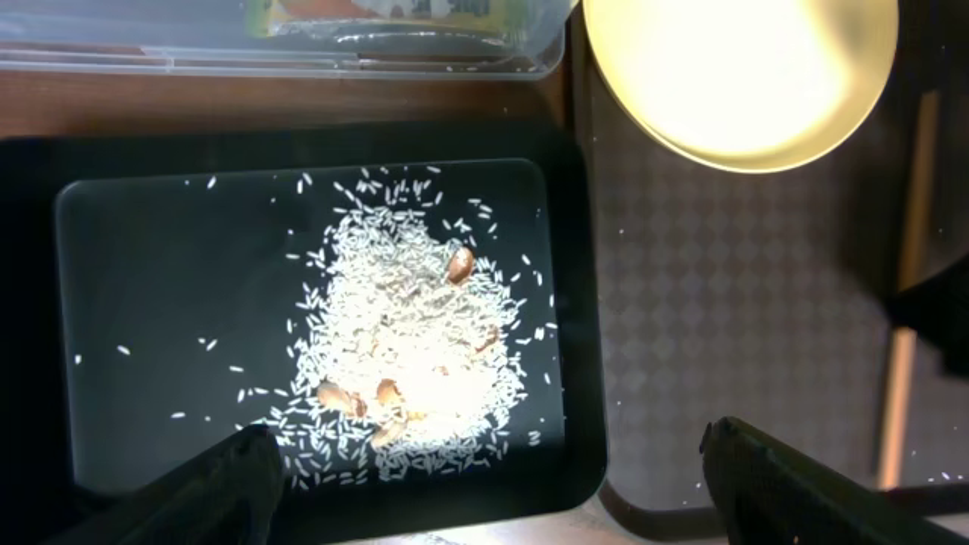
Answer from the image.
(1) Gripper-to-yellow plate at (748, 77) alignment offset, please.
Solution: 15.2 cm right and 4.9 cm up
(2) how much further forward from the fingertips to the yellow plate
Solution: 23.5 cm
